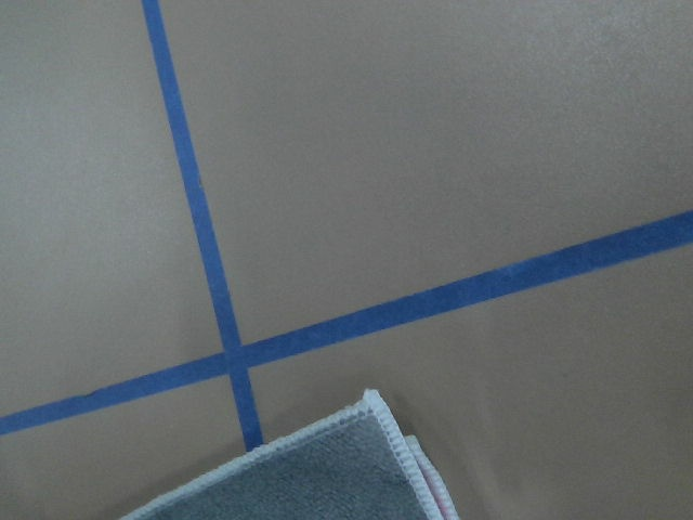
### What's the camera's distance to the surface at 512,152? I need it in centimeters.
18.4

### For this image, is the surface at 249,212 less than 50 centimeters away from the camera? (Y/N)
Y

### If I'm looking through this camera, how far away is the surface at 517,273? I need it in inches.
7.1

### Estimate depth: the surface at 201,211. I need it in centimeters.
23.8

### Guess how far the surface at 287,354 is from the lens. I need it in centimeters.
21.6

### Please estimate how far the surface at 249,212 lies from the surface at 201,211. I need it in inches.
1.1

